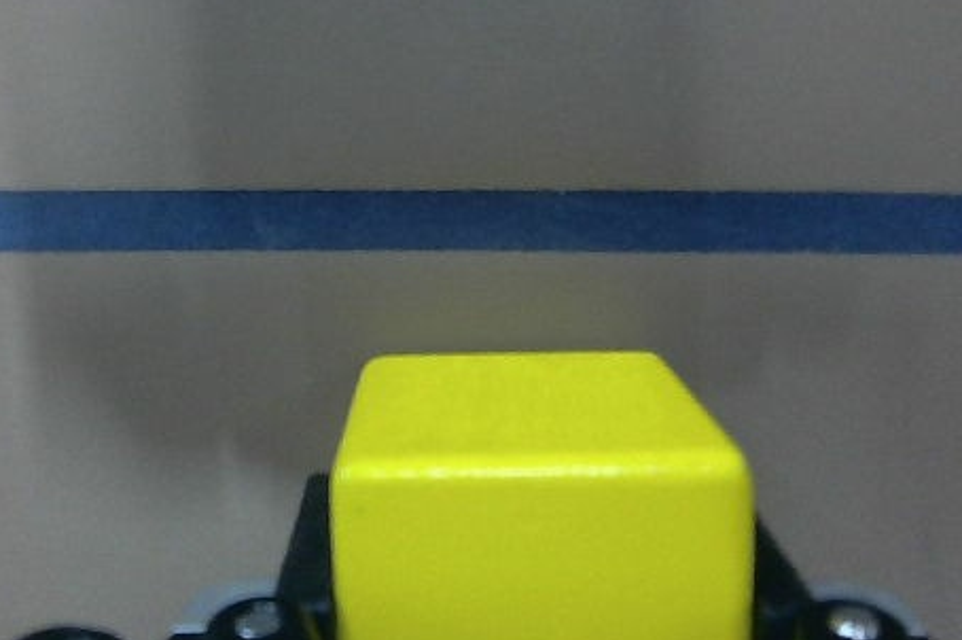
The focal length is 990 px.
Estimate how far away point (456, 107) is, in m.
0.163
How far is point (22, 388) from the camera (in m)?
0.167
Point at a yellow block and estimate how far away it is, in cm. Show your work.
Pixel: (543, 509)
Edge pixels: (333, 536), (753, 536)
Span in the image = 753 - 333 = 420 px
True span ≈ 5.0 cm
Distance = focal length * true span / span in the image = 990 * 5.0 / 420 = 11.8 cm
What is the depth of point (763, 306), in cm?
16.9
